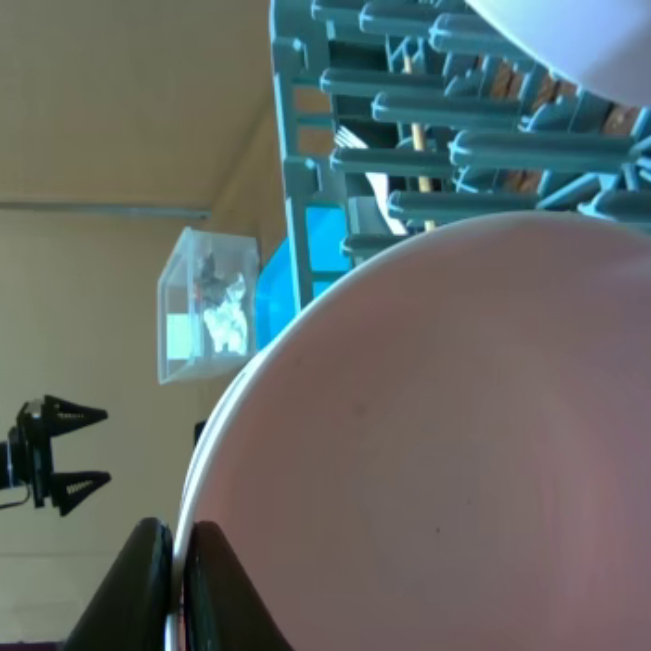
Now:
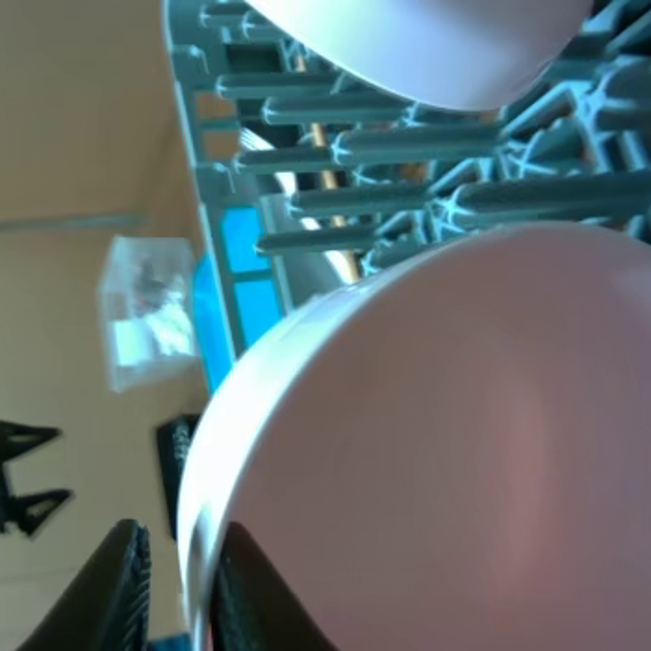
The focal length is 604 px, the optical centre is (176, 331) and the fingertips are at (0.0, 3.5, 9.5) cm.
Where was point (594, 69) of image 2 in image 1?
out of view
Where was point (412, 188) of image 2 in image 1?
[518, 201]
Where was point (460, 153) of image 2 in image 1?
[583, 165]
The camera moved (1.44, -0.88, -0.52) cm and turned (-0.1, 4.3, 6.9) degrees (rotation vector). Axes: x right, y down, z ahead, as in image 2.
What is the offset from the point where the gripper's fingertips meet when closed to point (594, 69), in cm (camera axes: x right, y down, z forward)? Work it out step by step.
Match in image 1: out of view, so can't triangulate
Estimated depth: about 20.8 cm
Right of the camera: about 14.6 cm
Down from the camera: about -9.2 cm
Offset = (right, down, depth) - fingertips = (14.6, -9.2, 20.8) - (0.0, 3.5, 9.5) = (14.6, -12.7, 11.3) cm
Between the fingers? no
